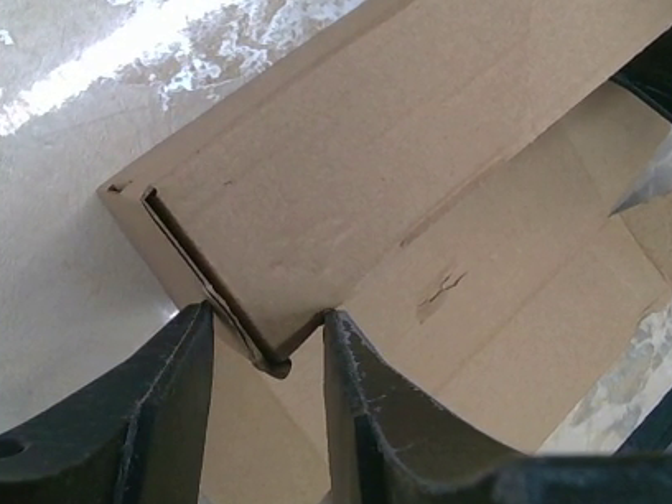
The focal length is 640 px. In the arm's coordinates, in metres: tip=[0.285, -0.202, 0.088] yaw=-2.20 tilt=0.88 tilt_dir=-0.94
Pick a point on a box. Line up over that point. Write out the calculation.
Box: at (363, 182)
Where the gripper would land: (266, 318)
Gap right in the picture ≈ 0.019 m
Gap up in the picture ≈ 0.032 m
Picture right, in the arm's axes = (cos(yaw), sin(yaw)) = (cos(-2.20), sin(-2.20)) = (-0.589, -0.808)
Picture up, in the arm's axes = (-sin(yaw), cos(yaw)) = (0.808, -0.589)
Move = gap right · picture right + gap up · picture up = 0.019 · (-0.589, -0.808) + 0.032 · (0.808, -0.589) = (0.015, -0.034) m
Target = tip + move = (0.285, -0.202) + (0.015, -0.034) = (0.300, -0.236) m
Length of the move = √(0.015² + (-0.034)²) = 0.037 m
Lined up already (within 0.02 m)? 0.037 ≥ 0.02, so no
